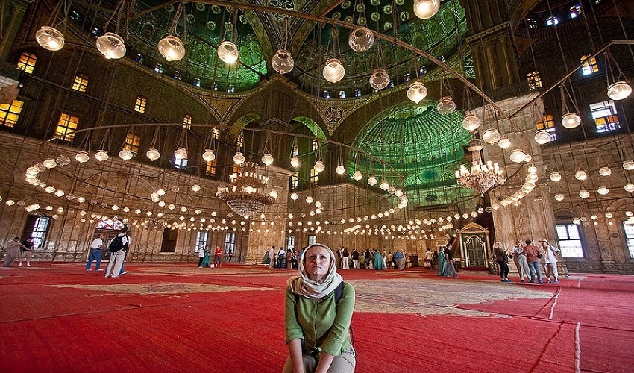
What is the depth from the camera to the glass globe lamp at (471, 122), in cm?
419.1
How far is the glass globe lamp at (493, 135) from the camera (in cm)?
455.1
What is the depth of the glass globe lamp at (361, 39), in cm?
296.9
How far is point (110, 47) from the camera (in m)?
2.834
